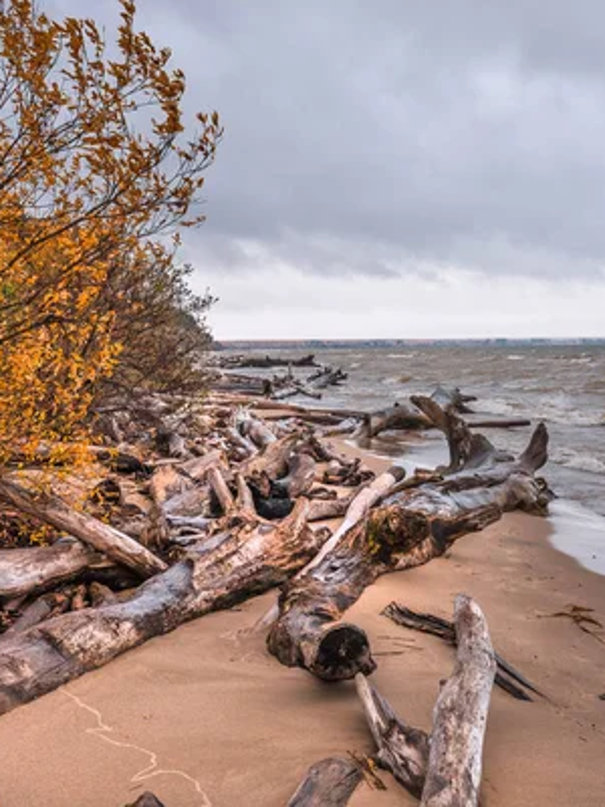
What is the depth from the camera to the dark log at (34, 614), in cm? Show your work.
Edge pixels: (5, 635), (61, 596)
Actual size across the line of sight ≈ 45.7 cm
Size in the image = √((61 − 5)² + (635 − 596)²) = 68 px
Focal length ≈ 670 px
Distance = focal length × actual size / size in the image = 670 × 45.7 / 68 = 450.3 cm
